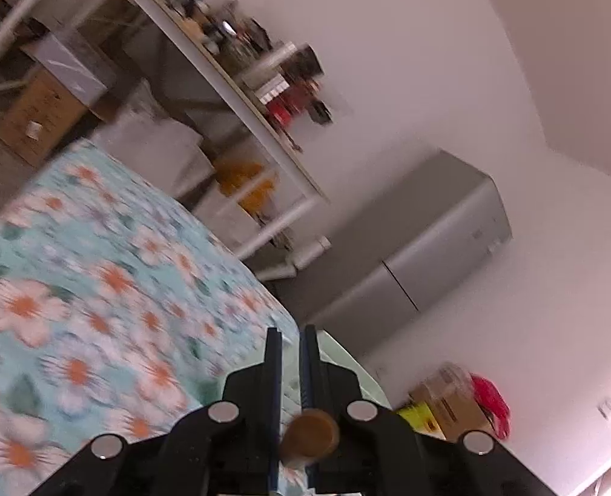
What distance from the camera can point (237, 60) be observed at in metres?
1.197

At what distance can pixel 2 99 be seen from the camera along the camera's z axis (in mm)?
1005

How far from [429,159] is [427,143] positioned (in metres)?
0.121

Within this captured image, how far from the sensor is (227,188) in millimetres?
1861

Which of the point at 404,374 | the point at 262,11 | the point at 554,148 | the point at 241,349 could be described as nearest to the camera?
the point at 241,349

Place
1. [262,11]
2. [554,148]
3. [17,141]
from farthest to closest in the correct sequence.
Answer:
[554,148] > [262,11] > [17,141]

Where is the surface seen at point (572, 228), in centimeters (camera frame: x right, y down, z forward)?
(192.8, -14.6, 218.1)

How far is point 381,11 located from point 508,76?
3.907ft

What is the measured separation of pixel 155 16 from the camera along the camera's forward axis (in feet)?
2.636

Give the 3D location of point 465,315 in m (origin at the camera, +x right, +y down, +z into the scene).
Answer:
(1.081, 0.452, 2.326)

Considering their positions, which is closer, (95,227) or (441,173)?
(95,227)

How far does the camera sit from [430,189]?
2.339 m

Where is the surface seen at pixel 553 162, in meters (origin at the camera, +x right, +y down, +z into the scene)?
(2.141, -0.736, 2.636)

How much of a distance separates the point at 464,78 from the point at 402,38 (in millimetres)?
583

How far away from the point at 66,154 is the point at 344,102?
2052mm

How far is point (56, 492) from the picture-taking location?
4.6 centimetres

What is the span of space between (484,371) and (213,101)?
85.77 inches

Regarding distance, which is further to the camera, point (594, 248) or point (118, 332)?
point (594, 248)

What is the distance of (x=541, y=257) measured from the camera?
7.281 ft

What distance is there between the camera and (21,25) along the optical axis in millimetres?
1045

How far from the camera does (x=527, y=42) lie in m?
2.123

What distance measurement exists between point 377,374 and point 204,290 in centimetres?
220.4
